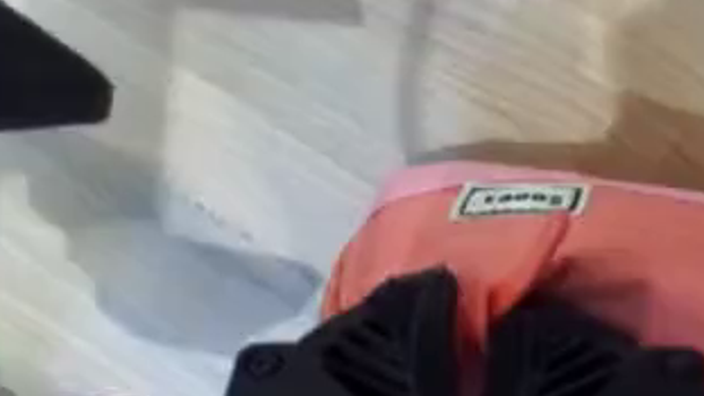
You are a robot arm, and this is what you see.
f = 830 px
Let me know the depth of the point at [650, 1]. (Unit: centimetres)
~24.3 cm
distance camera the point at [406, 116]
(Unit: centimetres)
~28.5 cm
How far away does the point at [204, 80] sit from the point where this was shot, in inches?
~12.1 in
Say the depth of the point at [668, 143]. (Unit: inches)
~10.0 in
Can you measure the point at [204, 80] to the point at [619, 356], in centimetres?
~19.6 cm
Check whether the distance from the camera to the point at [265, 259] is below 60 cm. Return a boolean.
True
